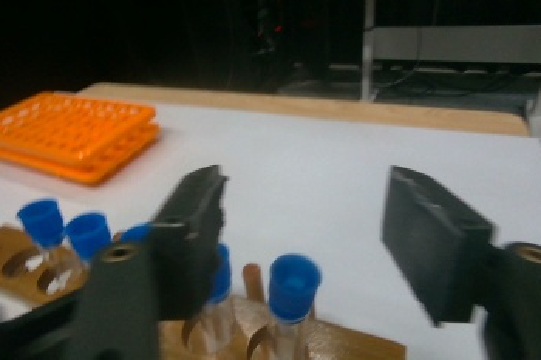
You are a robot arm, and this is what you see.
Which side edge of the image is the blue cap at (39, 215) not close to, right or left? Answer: Right
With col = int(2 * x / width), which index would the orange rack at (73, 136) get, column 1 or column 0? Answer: Column 0
